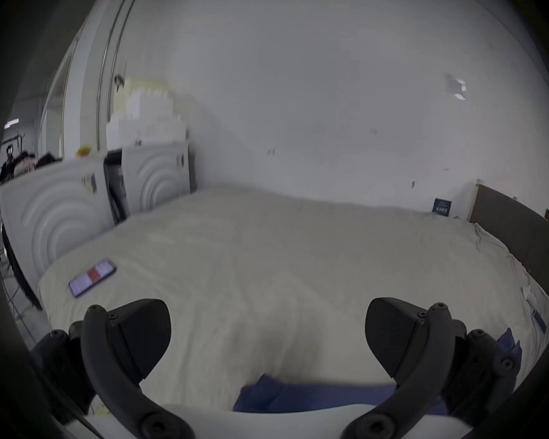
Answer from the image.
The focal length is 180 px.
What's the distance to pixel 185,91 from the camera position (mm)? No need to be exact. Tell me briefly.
Close to 1062 mm.
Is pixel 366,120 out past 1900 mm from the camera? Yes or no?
No.
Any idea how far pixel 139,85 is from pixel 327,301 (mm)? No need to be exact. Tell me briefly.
~1500 mm
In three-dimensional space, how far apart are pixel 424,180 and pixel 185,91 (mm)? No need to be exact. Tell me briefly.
Around 1886 mm.
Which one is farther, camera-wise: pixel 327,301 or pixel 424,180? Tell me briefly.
The more distant is pixel 424,180.
